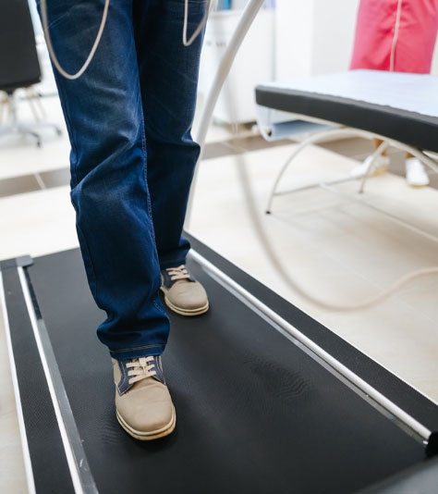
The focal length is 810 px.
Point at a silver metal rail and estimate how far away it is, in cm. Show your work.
Pixel: (311, 345)
Endpoints: (189, 253), (428, 436)
Apparent size = sqrt((428 - 189)^2 + (436 - 253)^2) = 301 px
Actual size: about 59.8 cm
Depth = focal length * actual size / apparent size = 810 * 59.8 / 301 = 160.9 cm
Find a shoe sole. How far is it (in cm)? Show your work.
Pixel: (149, 434)
Endpoints: (123, 428), (174, 428)
Apparent size = 174 - 123 = 51 px
Actual size: about 8.8 cm
Depth = focal length * actual size / apparent size = 810 * 8.8 / 51 = 139.8 cm
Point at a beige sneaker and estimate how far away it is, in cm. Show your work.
Pixel: (143, 398)
Endpoints: (131, 359), (154, 438)
Apparent size = sqrt((154 - 131)^2 + (438 - 359)^2) = 82 px
Actual size: about 14.6 cm
Depth = focal length * actual size / apparent size = 810 * 14.6 / 82 = 144.2 cm
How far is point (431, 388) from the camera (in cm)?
158.6
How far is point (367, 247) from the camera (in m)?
2.240
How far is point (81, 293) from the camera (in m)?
1.917
